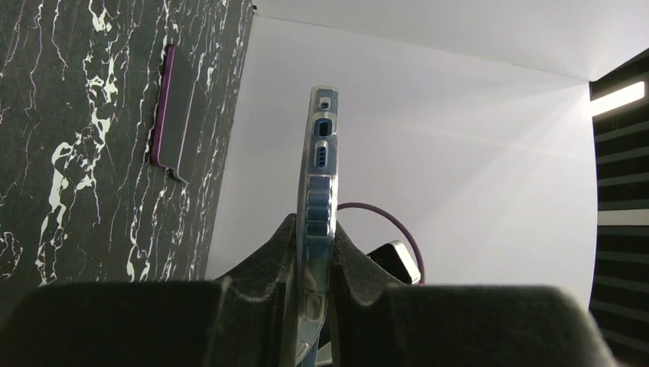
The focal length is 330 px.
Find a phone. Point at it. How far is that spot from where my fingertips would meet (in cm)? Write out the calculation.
Where the fingertips would meet: pixel (313, 226), depth ≈ 14.9 cm
Phone: pixel (318, 172), depth ≈ 10.6 cm
Ahead = object depth - fingertip depth = 10.6 - 14.9 = -4.3 cm
Right of the fingertips ≈ 0.2 cm
Down from the fingertips ≈ -2.2 cm
Total distance = √(ahead² + right² + down²) = √((-4.3)² + 0.2² + (-2.2)²) = 4.8 cm
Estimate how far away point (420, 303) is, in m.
0.033
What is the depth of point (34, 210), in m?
0.221
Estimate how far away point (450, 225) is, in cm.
82.6
